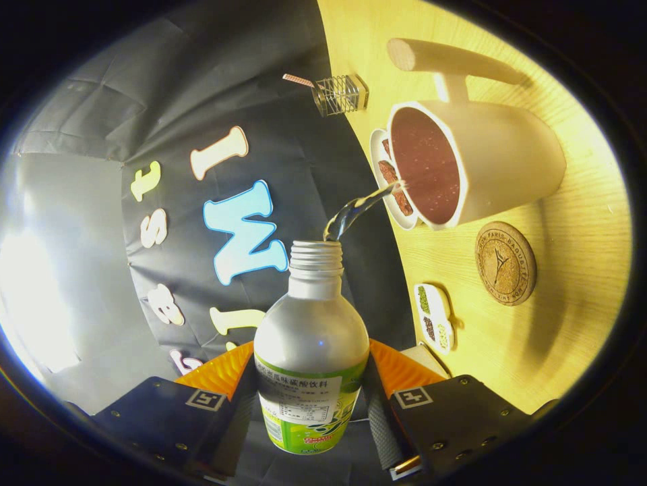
> depth of the smooth metal bottle @ (311,351)
Give it in centimetres.
approximately 8.5cm
> How far back from the lens is the spot at (185,307)? Give it in centimetres.
approximately 77.3cm
> How far into the scene is the spot at (220,137), counting from the camera? Give it in centimetres.
approximately 71.9cm
> How far is the spot at (449,246) from where the picture was taken? Give it in centimetres.
approximately 26.8cm
> Guess how far the spot at (143,206) is from the lens. Give it in centimetres.
approximately 82.5cm
> Estimate depth: the spot at (402,392). Give it in centimetres.
approximately 6.4cm
> Please tell me the depth of the spot at (475,298) as seen from the camera. Give it in centimetres.
approximately 21.9cm
